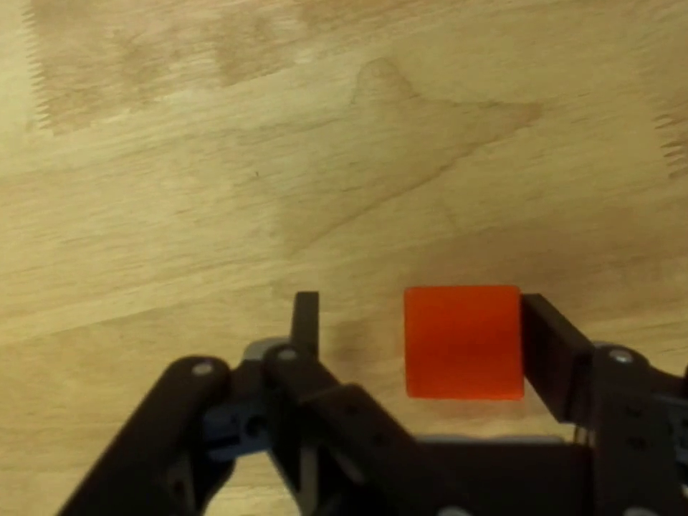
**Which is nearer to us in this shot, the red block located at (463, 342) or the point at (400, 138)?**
The red block located at (463, 342)

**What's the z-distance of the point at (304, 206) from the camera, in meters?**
0.191m

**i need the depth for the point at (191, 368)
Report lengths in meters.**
0.112m

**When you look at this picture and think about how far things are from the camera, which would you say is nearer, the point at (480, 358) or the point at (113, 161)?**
The point at (480, 358)

